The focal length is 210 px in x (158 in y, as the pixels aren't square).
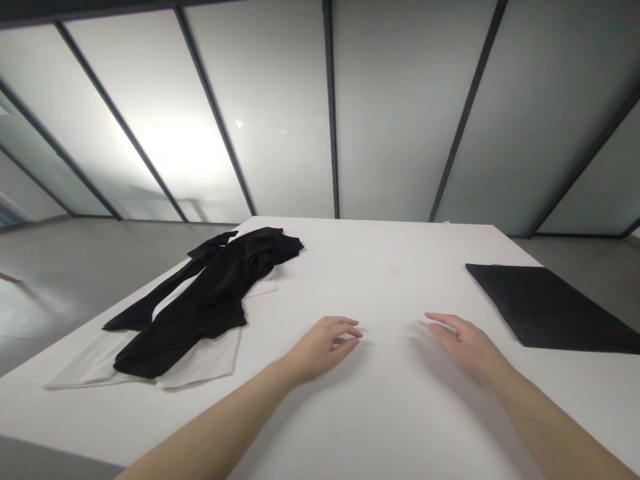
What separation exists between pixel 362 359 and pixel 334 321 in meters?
0.11

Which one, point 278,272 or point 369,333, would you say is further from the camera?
point 278,272

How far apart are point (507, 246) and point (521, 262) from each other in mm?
136

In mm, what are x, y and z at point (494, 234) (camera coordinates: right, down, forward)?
(776, -35, 845)

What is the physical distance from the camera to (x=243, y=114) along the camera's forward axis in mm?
1808

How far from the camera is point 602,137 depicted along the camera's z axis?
1417 millimetres

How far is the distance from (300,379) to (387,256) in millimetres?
510

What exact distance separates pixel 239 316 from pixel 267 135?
79.34 inches

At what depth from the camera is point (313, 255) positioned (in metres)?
0.76

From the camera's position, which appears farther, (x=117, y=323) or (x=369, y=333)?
(x=117, y=323)

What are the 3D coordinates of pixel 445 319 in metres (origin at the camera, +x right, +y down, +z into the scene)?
(0.247, 0.207, 0.381)

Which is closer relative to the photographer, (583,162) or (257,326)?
(257,326)

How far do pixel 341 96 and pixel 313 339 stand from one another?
2054 millimetres

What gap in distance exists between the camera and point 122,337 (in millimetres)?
497

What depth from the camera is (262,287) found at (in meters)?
0.63

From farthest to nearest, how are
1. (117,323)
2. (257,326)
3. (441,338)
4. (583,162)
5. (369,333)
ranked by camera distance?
1. (583,162)
2. (117,323)
3. (257,326)
4. (369,333)
5. (441,338)

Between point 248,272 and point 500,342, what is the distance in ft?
2.08

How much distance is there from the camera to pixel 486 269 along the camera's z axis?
24.19 inches

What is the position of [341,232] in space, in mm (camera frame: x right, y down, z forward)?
(103, -43, 953)

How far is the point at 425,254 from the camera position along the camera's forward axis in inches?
27.75

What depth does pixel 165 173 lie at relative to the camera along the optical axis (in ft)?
8.19

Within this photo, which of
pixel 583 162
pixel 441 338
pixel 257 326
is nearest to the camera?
pixel 441 338

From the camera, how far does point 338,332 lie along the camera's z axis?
1.247 feet
